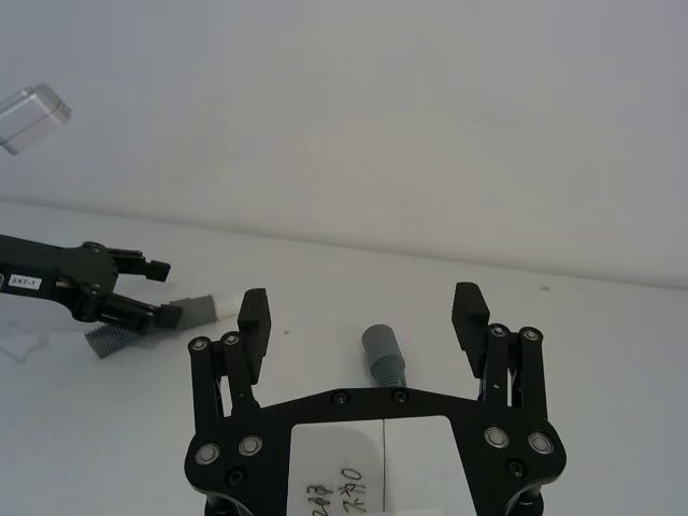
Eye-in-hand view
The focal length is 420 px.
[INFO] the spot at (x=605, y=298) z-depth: 17 in
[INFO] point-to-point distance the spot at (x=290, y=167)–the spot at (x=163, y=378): 10 in
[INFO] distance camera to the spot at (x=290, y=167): 18 in
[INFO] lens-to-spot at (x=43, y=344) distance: 14 in
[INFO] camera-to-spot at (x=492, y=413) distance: 4 in
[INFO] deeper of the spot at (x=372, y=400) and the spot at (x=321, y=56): the spot at (x=321, y=56)
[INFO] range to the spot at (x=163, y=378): 13 in
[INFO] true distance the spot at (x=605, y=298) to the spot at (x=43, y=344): 21 in
